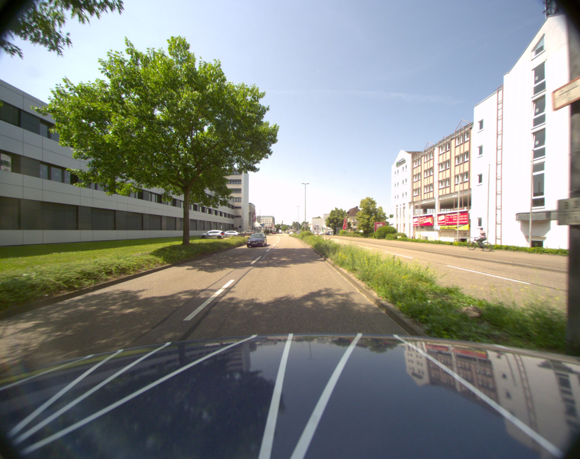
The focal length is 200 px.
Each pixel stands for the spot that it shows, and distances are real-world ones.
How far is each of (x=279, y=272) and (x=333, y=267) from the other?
2174 millimetres

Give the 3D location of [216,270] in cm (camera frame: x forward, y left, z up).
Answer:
(875, 320, -167)

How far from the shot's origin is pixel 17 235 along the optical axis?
1427 cm

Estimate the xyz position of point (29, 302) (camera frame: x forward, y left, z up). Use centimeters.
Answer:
(433, 556, -151)

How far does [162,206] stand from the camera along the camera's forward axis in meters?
30.4

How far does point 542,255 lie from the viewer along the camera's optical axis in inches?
501

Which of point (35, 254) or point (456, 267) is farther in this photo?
point (35, 254)

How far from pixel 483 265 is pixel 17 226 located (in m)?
29.6

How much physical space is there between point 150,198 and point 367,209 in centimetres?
3968

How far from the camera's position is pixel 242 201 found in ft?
243

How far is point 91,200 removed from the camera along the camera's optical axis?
19609mm

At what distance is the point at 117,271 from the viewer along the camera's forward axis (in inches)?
266

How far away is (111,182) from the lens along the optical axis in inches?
499

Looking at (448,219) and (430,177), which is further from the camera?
(430,177)

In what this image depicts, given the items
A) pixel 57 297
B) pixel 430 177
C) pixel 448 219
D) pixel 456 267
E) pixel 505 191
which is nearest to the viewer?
pixel 57 297

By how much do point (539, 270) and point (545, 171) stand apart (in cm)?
1561

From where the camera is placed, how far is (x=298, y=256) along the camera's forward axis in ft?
42.4

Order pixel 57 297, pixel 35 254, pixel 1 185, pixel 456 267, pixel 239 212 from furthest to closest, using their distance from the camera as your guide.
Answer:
pixel 239 212 → pixel 1 185 → pixel 35 254 → pixel 456 267 → pixel 57 297

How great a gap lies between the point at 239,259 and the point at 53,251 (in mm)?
11990

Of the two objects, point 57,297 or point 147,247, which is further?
point 147,247

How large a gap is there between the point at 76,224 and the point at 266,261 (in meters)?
19.6

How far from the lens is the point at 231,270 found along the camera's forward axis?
8740 millimetres

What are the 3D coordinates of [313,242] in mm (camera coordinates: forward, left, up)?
(19527, -2142, -1040)
